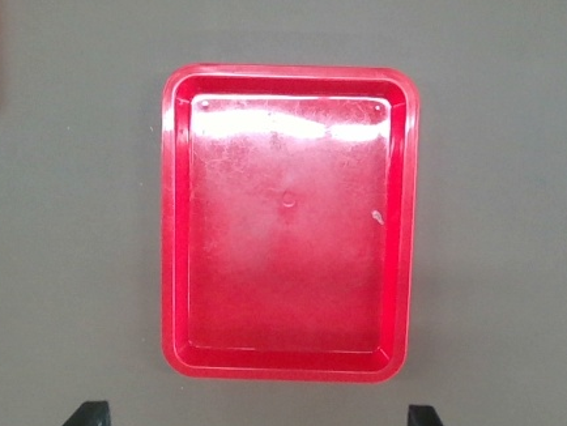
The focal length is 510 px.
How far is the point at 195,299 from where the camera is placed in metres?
0.571

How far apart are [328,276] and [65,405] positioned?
344 millimetres

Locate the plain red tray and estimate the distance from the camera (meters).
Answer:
(288, 222), 0.562 meters

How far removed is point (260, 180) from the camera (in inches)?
22.05

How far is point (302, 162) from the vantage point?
55.7cm

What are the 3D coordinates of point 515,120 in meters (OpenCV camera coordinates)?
(0.253, -0.100, 0.547)

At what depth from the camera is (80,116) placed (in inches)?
22.26

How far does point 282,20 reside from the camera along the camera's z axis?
550 mm

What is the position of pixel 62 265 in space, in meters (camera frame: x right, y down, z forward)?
(-0.251, 0.060, 0.577)

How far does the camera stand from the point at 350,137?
1.813 feet

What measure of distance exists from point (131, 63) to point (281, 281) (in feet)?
0.952

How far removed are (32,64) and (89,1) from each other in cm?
9.3

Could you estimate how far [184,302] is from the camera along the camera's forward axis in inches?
22.10

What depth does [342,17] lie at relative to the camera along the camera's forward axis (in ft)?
1.796

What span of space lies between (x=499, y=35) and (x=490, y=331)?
1.068ft
